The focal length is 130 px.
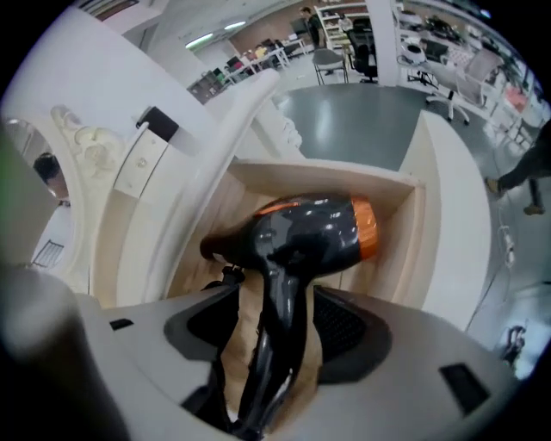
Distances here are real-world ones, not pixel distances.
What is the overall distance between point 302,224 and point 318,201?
1.06 inches

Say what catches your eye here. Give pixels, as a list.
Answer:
- hair dryer (314, 232)

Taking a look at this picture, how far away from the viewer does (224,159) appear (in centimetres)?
11.8

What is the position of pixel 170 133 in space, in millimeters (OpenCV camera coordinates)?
(-332, -290, 294)

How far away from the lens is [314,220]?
4.03 inches

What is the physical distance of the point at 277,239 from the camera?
0.11m

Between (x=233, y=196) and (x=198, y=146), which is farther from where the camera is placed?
(x=233, y=196)

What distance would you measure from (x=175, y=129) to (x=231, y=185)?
1.137 ft

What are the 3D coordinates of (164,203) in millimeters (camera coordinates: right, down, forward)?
(-120, -22, 115)

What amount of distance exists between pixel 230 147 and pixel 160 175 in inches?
6.65

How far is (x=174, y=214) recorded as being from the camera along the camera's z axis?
0.329 ft

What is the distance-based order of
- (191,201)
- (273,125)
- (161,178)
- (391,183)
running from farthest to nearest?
(273,125), (161,178), (191,201), (391,183)

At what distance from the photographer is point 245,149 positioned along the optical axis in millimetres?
198

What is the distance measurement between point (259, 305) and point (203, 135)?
0.24 meters

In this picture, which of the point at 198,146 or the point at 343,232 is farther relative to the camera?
the point at 198,146

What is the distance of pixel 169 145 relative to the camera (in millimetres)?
266

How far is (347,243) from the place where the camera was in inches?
3.79

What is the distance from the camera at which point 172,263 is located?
0.357ft
